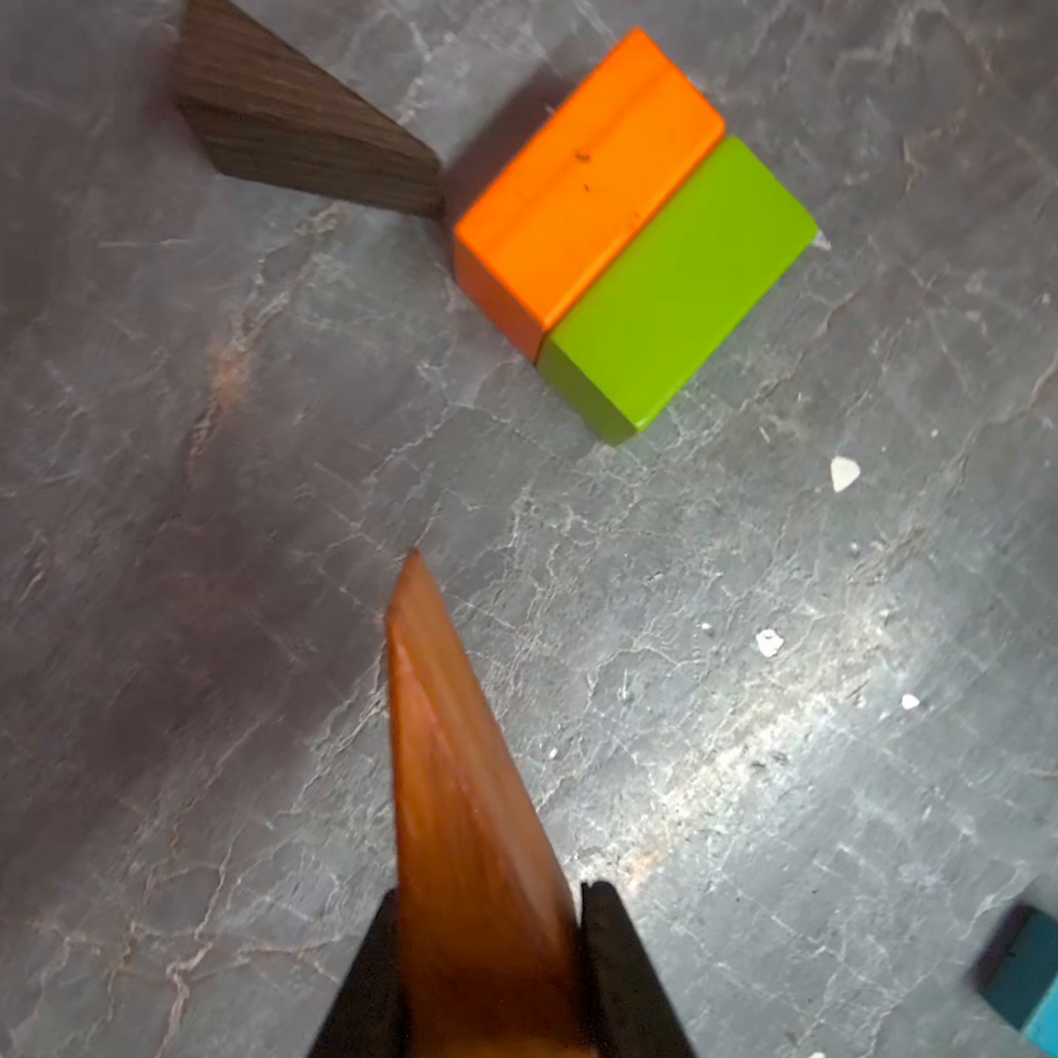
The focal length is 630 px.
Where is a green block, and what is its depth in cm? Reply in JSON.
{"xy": [732, 228], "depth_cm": 14.3}
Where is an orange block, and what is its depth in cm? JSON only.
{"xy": [613, 154], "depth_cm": 14.1}
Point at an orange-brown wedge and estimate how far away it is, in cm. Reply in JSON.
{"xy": [488, 925], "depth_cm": 7.0}
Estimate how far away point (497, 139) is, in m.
0.169
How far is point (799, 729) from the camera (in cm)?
17.8
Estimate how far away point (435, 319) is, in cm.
17.0
